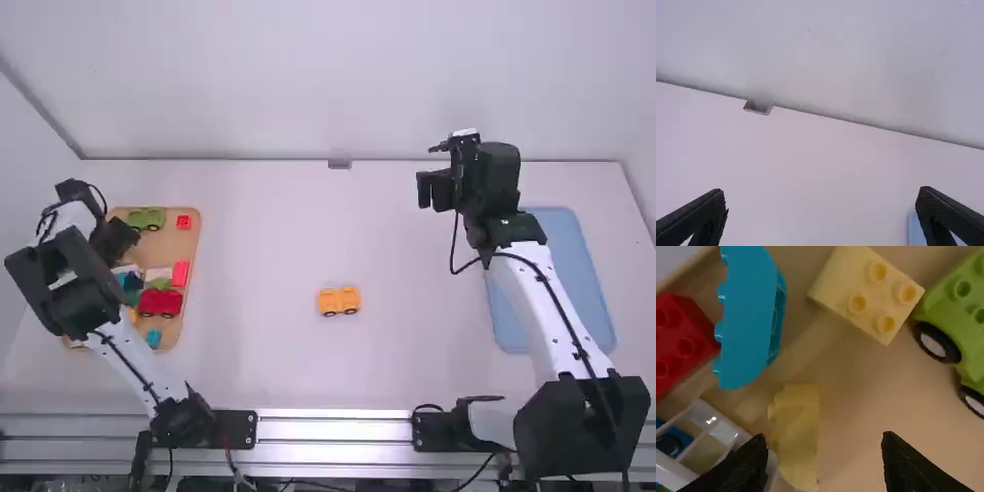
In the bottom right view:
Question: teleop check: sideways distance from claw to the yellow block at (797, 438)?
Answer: Left: 1.4 cm

